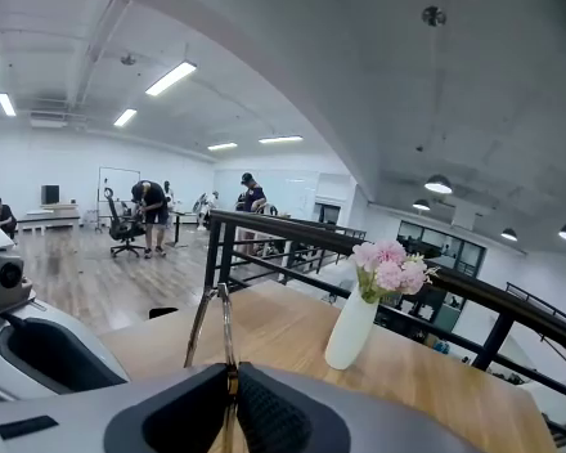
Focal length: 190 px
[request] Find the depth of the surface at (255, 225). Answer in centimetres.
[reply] 102.3
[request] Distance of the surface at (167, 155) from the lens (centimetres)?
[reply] 515.8
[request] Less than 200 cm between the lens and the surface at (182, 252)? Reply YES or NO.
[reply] NO
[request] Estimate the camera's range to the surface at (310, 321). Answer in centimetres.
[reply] 56.6
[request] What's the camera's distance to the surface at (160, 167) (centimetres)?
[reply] 499.4
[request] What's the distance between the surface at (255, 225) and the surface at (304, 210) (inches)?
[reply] 173.3
